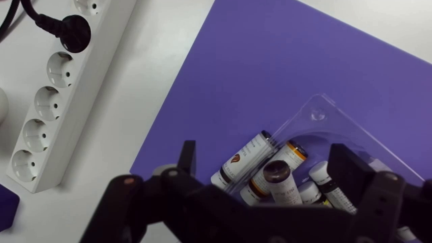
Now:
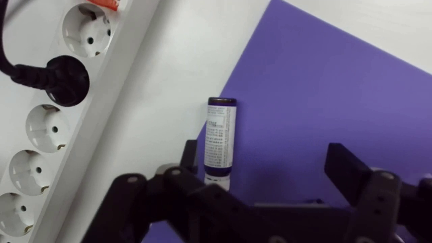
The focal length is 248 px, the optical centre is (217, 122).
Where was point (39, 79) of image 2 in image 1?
[54, 26]
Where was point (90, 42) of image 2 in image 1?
[94, 7]
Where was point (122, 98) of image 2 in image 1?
[118, 53]
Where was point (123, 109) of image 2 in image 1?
[119, 62]
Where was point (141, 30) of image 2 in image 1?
out of view
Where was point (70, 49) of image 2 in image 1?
[78, 10]
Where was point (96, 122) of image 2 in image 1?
[97, 68]
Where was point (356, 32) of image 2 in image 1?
out of view
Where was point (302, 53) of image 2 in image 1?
[254, 14]
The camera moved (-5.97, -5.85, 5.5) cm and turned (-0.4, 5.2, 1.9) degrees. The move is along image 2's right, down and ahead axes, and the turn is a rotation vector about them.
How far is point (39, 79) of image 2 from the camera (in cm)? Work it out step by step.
In image 1: (54, 26)
Lens distortion: small
Without the rotation = (54, 26) rotated by (0.4, -5.2, -1.9) degrees = (16, 24)
Parallax in y = 24 - 79 = -55 px
Pixels from centre = 24 - 122 = -98 px
Depth = (focal length × move down - pixels from centre × move ahead) / parallax = (248 × (-5.85) - (-98) × 5.5) / (-55) = (-1450.8 - (-539)) / (-55) = -911.8 / (-55) = 16.6 cm
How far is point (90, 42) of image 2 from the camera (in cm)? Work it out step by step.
In image 1: (94, 7)
Lens distortion: small
Without the rotation = (94, 7) rotated by (0.4, -5.2, -1.9) degrees = (60, 4)
Parallax in y = 4 - 42 = -38 px
Pixels from centre = 4 - 122 = -118 px
Depth = (focal length × move down - pixels from centre × move ahead) / parallax = (248 × (-5.85) - (-118) × 5.5) / (-38) = (-1450.8 - (-649)) / (-38) = -801.8 / (-38) = 21.1 cm
